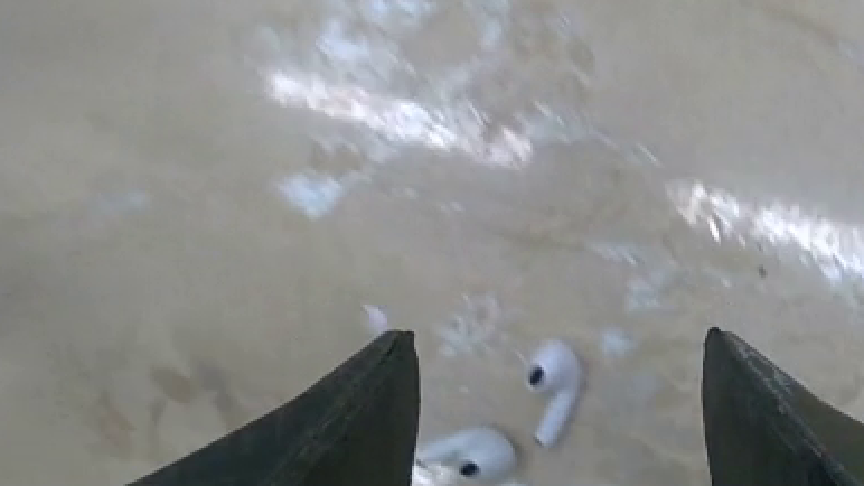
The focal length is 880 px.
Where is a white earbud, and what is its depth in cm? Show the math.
Position in the image: (556, 372)
Edge pixels: (555, 341), (555, 444)
Size in the image = 444 - 341 = 103 px
True size ≈ 3.1 cm
Distance = focal length * true size / size in the image = 880 * 3.1 / 103 = 26.5 cm
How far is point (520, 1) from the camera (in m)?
0.28
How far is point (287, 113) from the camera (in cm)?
29.4
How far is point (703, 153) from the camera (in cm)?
26.8
